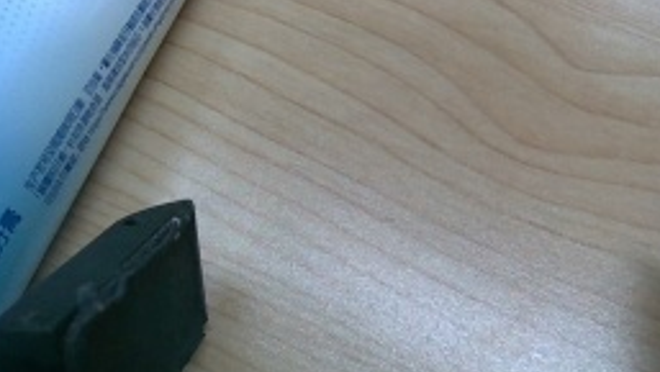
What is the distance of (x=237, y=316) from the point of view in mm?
103

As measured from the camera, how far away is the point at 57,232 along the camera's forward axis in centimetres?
10.9

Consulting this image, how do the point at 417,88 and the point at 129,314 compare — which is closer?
the point at 129,314

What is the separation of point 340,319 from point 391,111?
0.047 meters

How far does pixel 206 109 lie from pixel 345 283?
5.1 cm

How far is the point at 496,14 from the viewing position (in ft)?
0.431

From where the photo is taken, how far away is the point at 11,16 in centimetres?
10.4

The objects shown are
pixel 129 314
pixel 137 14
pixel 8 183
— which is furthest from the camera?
pixel 137 14

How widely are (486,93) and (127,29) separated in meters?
0.075

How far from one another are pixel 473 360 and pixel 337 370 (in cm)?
2.4

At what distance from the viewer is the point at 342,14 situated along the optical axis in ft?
0.446

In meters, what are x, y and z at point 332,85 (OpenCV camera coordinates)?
(0.001, -0.022, 0.126)

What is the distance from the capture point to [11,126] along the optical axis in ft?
0.315

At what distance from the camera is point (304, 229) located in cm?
11.0

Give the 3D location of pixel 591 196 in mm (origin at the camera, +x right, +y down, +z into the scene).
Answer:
(52, 2, 106)

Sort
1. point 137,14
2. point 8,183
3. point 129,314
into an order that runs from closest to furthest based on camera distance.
1. point 129,314
2. point 8,183
3. point 137,14

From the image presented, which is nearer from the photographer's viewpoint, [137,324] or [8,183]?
[137,324]

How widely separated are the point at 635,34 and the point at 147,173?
114 mm

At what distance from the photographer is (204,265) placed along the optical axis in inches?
4.27

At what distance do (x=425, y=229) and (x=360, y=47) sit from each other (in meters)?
0.048

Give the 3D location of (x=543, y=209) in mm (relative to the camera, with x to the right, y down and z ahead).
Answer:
(42, 5, 106)

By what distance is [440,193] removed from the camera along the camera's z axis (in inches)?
4.34

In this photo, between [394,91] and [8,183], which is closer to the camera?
[8,183]
